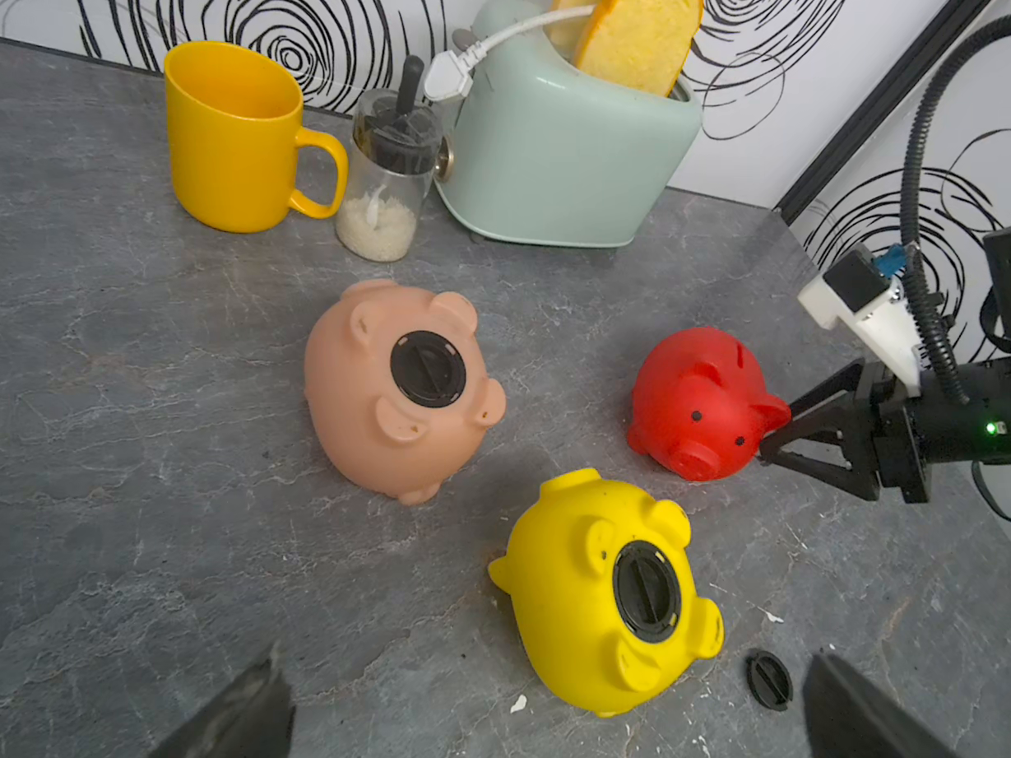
- Camera's view: is rightward or leftward the way to push the yellow piggy bank located at (618, 622) so it ends up touching the pale pink piggy bank located at (404, 396)?
- Leftward.
- If the photo were cut along a vertical line running between the pale pink piggy bank located at (404, 396) and the red pig, which piece would hold the pale pink piggy bank located at (404, 396), the left or right one?
- Left.
- Cutting a taut straight cable from the camera to each object, which object, the red pig or the yellow piggy bank located at (618, 622), gets the longer cable?
- The red pig.
- To set a cup down right next to the red pig, which side of the image should it go on, left or right?
- Right.
